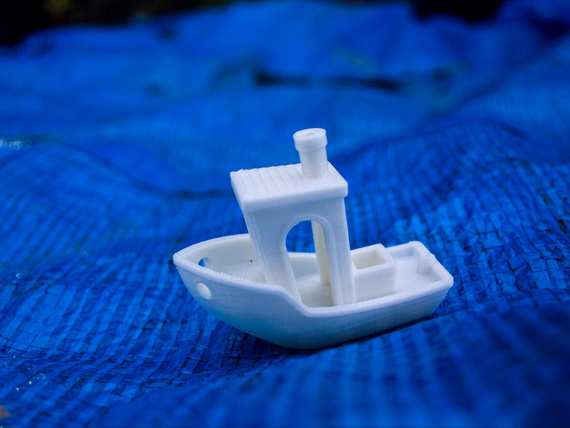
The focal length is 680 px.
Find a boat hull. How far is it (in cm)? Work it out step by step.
Location: (299, 318)
Opposite edges: (186, 285), (440, 301)
Size in the image = sqrt((440 - 186)^2 + (301 - 285)^2) = 255 px
True size ≈ 5.4 cm
Distance from the camera = focal length * true size / size in the image = 680 * 5.4 / 255 = 14.4 cm
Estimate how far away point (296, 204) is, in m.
0.135
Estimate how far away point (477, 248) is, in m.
0.176
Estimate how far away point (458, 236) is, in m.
0.184
